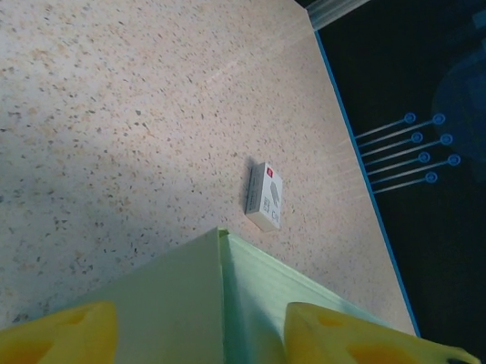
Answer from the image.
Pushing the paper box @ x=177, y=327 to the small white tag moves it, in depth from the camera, farther
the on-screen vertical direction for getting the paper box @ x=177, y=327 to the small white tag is up
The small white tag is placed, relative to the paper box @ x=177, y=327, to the right in this shot.
